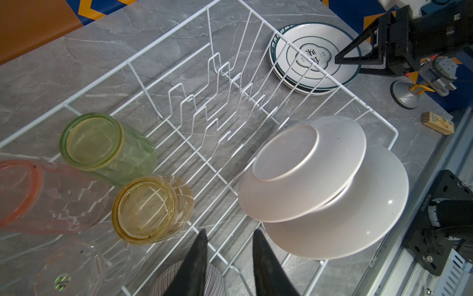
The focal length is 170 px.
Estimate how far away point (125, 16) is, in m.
0.38
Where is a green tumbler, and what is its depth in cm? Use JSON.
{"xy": [102, 146], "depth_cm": 18.2}
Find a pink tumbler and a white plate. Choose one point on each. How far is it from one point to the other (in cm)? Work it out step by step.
Pink tumbler: pixel (53, 199), depth ~ 18.0 cm
White plate: pixel (340, 229), depth ~ 16.2 cm
Gap in the image plane ~ 30.2 cm
Depth gap = 18.0 - 16.2 = 1.8 cm
Straight-line distance = sqrt(gap in the image plane**2 + depth gap**2) = sqrt(30.2**2 + 1.8**2) = 30.3 cm
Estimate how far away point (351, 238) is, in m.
0.15
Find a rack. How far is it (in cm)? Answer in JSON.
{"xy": [215, 117], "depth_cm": 33.2}
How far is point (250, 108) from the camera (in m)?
0.35
